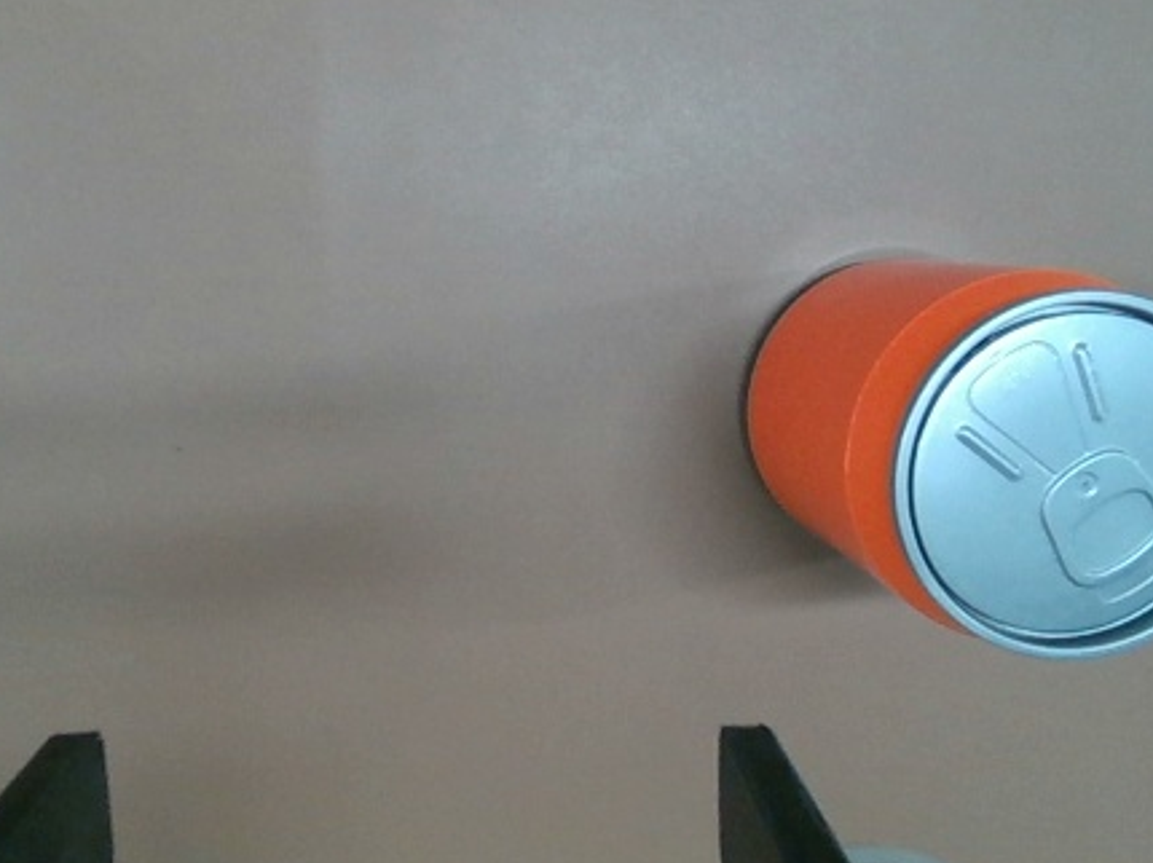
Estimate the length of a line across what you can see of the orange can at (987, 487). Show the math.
True size ≈ 16.9 cm
Endpoints: (938, 621), (1067, 272)
Size in pixels = √((1067 − 938)² + (621 − 272)²) = 372 px
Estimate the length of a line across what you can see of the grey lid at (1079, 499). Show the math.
True size ≈ 16.5 cm
Endpoints: (1079, 293), (1079, 655)
Size in pixels = 655 − 293 = 362 px
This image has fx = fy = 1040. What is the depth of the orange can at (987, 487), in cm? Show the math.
Depth = focal length × true size ÷ size in pixels = 1040 × 16.9 ÷ 372 = 47.2 cm
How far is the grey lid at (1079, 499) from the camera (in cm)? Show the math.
Depth = focal length × true size ÷ size in pixels = 1040 × 16.5 ÷ 362 = 47.4 cm
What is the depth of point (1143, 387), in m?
0.455
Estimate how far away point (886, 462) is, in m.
0.465
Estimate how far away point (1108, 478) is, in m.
0.460
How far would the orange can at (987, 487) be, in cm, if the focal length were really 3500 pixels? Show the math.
Depth = focal length × true size ÷ size in pixels = 3500 × 16.9 ÷ 372 = 159.0 cm
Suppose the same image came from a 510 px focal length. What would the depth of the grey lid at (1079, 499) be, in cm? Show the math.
Depth = focal length × true size ÷ size in pixels = 510 × 16.5 ÷ 362 = 23.2 cm
